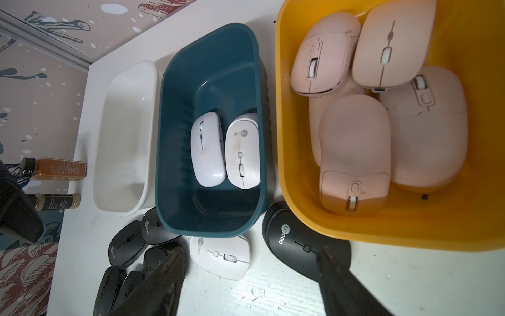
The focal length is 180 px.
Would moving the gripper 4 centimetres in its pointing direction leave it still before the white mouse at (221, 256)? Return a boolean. true
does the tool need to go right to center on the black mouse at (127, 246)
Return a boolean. false
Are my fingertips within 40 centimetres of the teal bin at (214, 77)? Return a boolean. true
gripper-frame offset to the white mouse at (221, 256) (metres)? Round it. 0.04 metres left; 0.12 metres down; 0.09 metres forward
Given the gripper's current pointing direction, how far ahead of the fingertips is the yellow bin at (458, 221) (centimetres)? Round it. 4 centimetres
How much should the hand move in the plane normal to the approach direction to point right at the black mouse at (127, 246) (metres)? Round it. 0.22 metres left; 0.19 metres down
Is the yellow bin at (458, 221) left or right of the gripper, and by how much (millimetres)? 163 millimetres right
